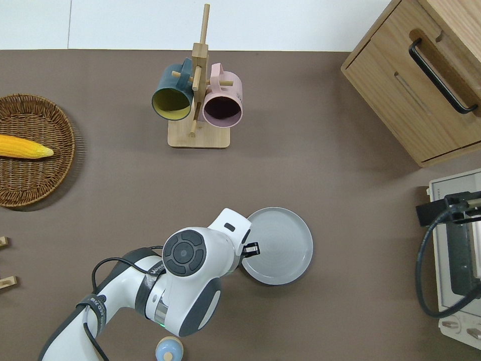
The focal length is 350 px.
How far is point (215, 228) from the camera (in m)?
0.656
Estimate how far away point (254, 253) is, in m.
0.752
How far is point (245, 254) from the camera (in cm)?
73.0
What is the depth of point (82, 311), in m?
0.497
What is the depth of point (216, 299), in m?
0.568
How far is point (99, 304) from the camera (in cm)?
51.6
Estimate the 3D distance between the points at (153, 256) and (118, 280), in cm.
7.0
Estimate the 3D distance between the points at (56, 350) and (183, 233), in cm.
22.1
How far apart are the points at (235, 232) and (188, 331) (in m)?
0.192
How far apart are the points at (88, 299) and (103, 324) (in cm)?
4.9
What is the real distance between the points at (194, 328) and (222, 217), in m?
0.207
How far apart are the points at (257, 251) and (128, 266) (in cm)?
29.1
